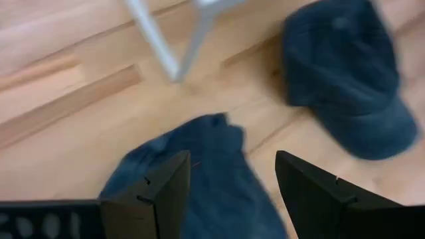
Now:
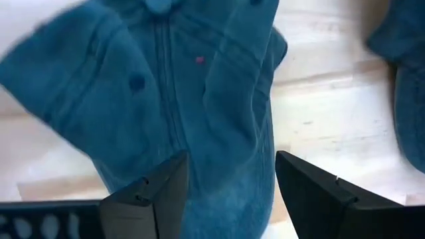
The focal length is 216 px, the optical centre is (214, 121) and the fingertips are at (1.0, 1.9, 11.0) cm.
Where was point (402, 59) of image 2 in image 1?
[313, 104]
